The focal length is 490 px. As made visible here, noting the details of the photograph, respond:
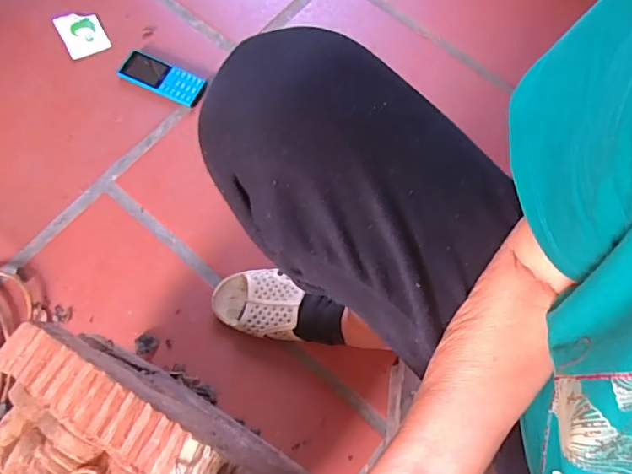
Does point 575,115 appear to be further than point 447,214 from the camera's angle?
No

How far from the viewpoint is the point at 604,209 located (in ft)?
0.709

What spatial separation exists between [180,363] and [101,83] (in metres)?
0.430

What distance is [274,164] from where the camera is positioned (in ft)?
0.796

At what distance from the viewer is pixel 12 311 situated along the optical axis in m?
0.610

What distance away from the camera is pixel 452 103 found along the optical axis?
79.5 centimetres

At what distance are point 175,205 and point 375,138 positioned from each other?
465mm

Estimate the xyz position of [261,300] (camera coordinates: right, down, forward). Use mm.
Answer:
(-68, 79, 599)

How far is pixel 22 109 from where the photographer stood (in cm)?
71.6

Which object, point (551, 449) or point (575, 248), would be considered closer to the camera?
point (575, 248)

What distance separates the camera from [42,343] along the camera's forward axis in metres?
0.394

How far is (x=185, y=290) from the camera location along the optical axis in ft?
2.102

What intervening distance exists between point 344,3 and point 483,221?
2.014ft

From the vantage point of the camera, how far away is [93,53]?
2.413 ft

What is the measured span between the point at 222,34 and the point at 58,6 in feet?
0.815

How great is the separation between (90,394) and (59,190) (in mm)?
392

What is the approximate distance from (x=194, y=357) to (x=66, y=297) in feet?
0.604

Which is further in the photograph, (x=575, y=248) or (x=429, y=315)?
(x=429, y=315)

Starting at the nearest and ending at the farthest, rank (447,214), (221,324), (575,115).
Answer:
(575,115), (447,214), (221,324)

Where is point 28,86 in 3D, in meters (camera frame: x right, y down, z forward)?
(-0.428, -0.224, 0.724)

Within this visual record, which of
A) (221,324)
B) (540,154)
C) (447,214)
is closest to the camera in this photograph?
(540,154)

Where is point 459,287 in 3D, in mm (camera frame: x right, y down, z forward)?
(96, 33, 324)

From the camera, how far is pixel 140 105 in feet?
2.366
